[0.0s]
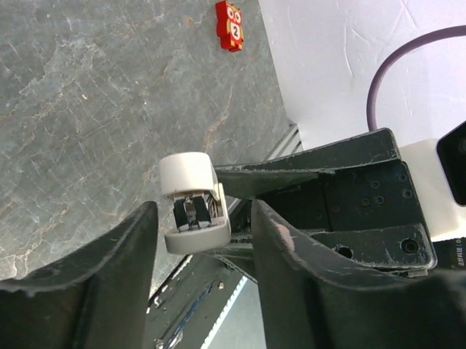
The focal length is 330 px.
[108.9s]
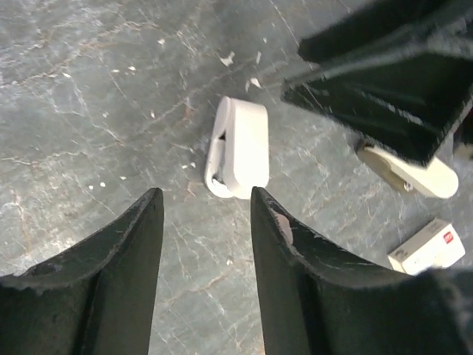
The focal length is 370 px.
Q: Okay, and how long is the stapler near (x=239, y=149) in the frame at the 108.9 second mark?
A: About 6.1 cm, I think.
